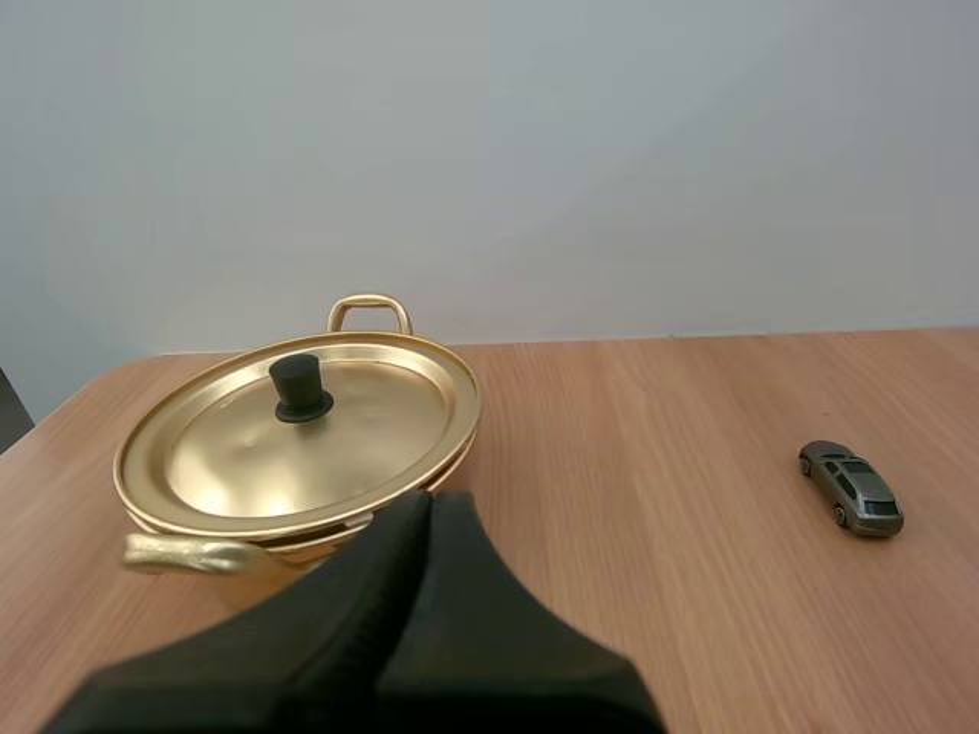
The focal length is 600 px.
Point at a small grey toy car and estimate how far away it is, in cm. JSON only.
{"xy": [852, 487], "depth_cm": 29.9}
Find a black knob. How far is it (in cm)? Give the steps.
Pixel: (302, 390)
Endpoints: (296, 353), (306, 421)
Size in pixels = sqrt((306 - 296)**2 + (421 - 353)**2) = 69 px
Real size ~ 3.2 cm
Distance from the camera = focal length * real size / size in pixels = 600 * 3.2 / 69 = 27.8 cm
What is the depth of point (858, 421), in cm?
38.2
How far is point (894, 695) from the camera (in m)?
0.229
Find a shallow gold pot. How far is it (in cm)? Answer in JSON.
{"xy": [302, 447], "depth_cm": 26.0}
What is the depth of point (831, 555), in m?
0.289
